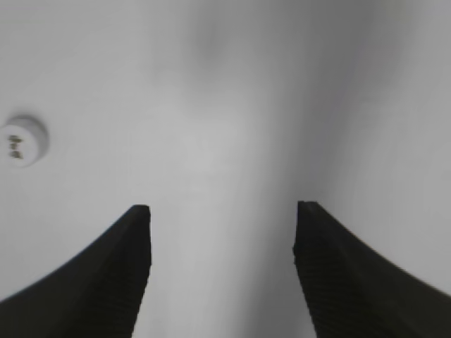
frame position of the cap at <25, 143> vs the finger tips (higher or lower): higher
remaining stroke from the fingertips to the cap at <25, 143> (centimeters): 11
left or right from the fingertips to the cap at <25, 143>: left
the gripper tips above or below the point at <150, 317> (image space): above
